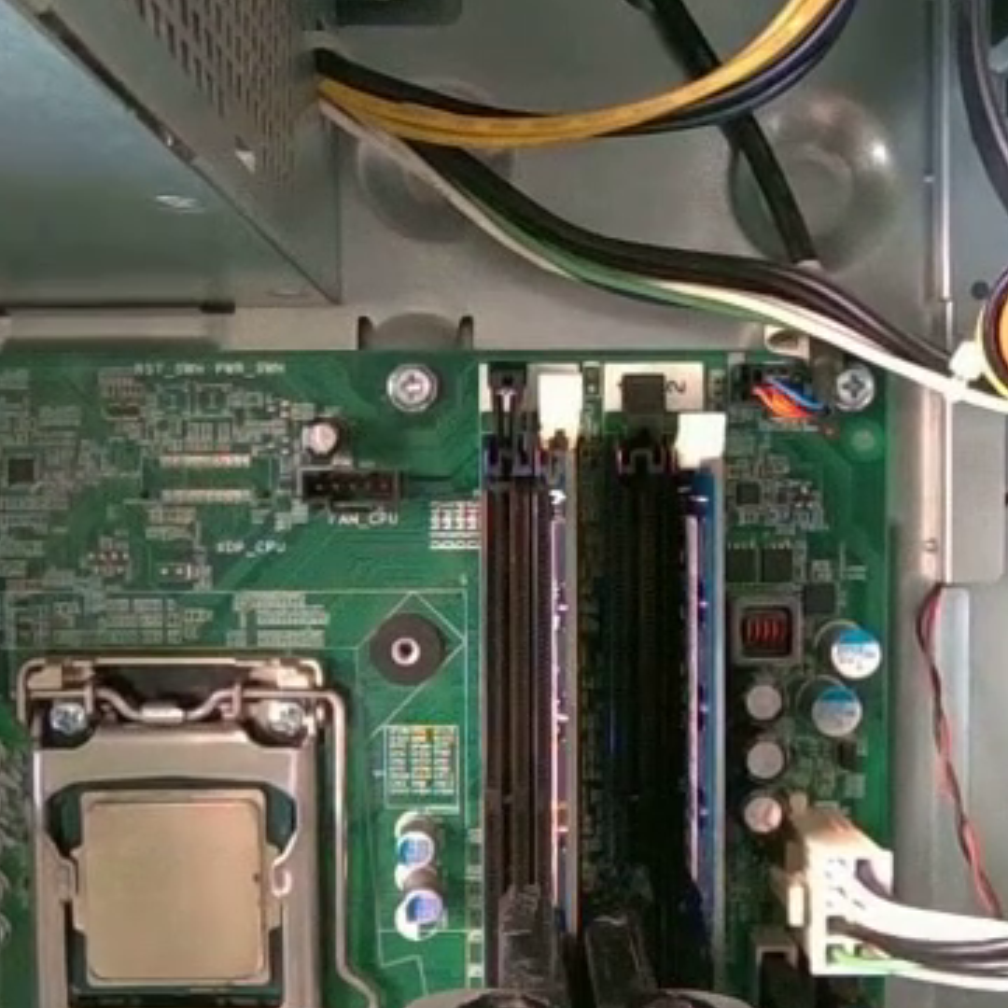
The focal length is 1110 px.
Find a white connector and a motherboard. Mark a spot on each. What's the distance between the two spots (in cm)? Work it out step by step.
White connector: at (830, 855), depth: about 16.4 cm
Motherboard: at (91, 715), depth: about 18.2 cm
Offset in the image plane: about 11.7 cm
Depth offset = 18.2 - 16.4 = 1.8 cm
Straight-line distance = sqrt(offset in the image plane^2 + depth offset^2) = sqrt(11.7^2 + 1.8^2) = 11.8 cm
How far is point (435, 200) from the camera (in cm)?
19.4
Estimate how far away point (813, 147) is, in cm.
19.6
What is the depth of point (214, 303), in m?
0.19
